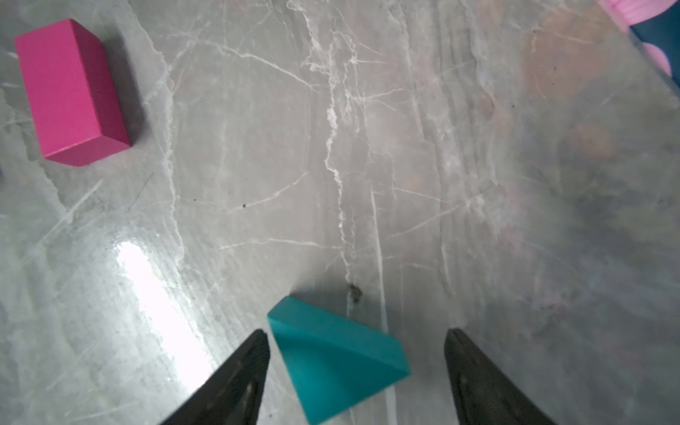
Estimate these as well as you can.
**Question:** Are my finger tips less than 0.86 in off from the teal triangle near (332, 353)?
**Answer:** yes

